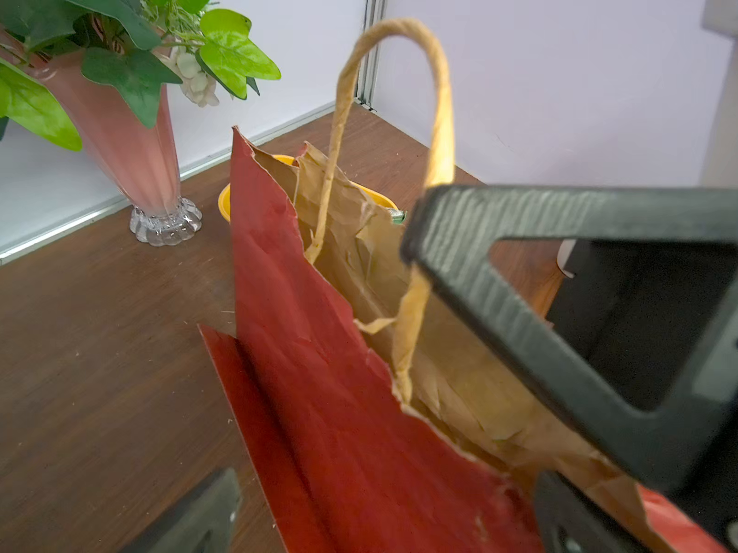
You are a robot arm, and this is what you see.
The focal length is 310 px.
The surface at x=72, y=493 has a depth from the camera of 29cm.
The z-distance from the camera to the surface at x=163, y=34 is 27cm.
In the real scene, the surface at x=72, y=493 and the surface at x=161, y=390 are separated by 10cm, point to point.
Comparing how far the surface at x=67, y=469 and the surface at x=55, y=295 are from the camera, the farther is the surface at x=55, y=295.
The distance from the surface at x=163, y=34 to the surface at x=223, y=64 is 5cm.
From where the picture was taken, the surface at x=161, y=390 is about 35cm away.
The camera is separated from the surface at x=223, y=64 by 30cm.
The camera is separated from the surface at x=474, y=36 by 60cm.
